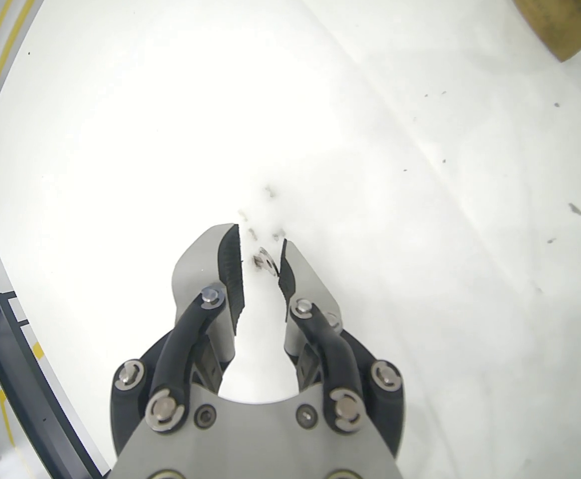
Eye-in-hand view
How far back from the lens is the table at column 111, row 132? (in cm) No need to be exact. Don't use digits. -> nineteen centimetres
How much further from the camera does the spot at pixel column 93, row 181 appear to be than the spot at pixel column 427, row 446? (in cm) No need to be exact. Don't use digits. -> five centimetres
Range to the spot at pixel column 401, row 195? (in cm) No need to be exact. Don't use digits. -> fourteen centimetres
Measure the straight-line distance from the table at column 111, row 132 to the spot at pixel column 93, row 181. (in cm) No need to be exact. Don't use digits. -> five centimetres
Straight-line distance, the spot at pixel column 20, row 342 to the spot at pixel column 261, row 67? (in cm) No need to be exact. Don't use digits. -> one hundred five centimetres
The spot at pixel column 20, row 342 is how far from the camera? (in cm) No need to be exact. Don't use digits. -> sixty-one centimetres
